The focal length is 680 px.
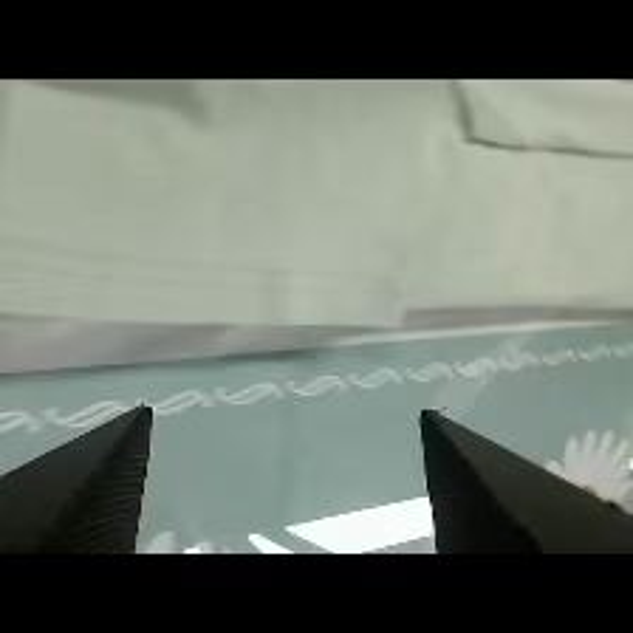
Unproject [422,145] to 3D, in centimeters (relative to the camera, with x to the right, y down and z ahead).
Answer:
(6.0, -8.6, 32.0)

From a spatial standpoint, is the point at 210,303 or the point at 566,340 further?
the point at 566,340

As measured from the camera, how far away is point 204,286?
10.93 inches

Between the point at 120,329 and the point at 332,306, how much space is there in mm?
99

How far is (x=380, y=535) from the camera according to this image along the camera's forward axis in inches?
14.18

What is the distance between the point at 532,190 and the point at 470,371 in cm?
10.4

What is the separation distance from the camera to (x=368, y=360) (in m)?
0.333

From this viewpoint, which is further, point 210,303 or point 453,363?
point 453,363

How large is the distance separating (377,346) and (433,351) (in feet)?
0.127

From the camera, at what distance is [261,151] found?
277 mm

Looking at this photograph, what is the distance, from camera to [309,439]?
0.323 metres

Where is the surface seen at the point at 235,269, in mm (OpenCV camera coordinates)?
(-25, -24, 283)

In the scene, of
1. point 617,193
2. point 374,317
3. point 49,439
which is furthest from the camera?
point 617,193

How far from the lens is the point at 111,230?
9.93 inches

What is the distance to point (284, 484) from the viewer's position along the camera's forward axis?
1.050 feet

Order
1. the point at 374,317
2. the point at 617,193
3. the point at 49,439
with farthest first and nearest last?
the point at 617,193 → the point at 374,317 → the point at 49,439

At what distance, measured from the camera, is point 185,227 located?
267 mm

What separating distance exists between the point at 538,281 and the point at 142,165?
23.8 centimetres

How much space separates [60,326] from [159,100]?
9.1 cm

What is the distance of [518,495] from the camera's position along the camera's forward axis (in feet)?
0.280

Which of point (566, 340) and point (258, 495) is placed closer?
point (258, 495)

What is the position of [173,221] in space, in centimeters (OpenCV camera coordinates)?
(-4.7, -4.1, 26.4)

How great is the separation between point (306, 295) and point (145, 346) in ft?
0.252
